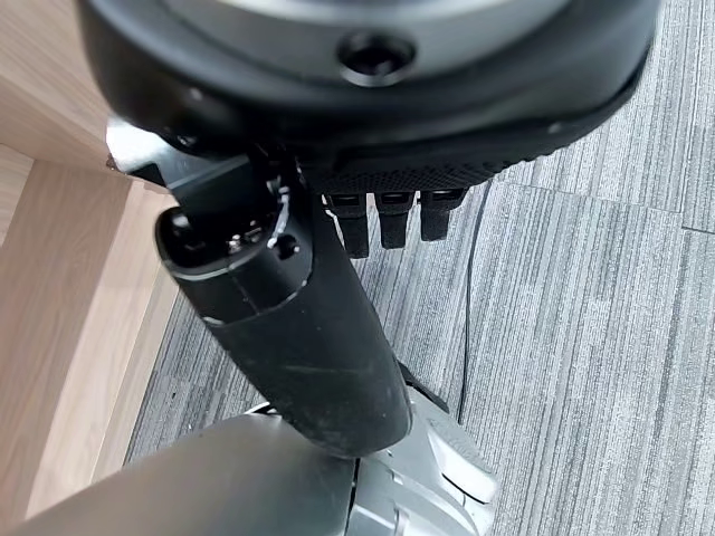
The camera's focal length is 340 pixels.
(1) Tell me the distance from the viewpoint to the point at <331, 305>. Measure in millimetres. Leave out the unit.
Solution: 83
(2) The point at <527, 210> is how far from the camera, in millimetres? Leave out the unit.
Solution: 562
(3) Looking at this photo, is the point at <555, 169> or the point at <546, 136> farther from where the picture was taken?
Solution: point at <555, 169>
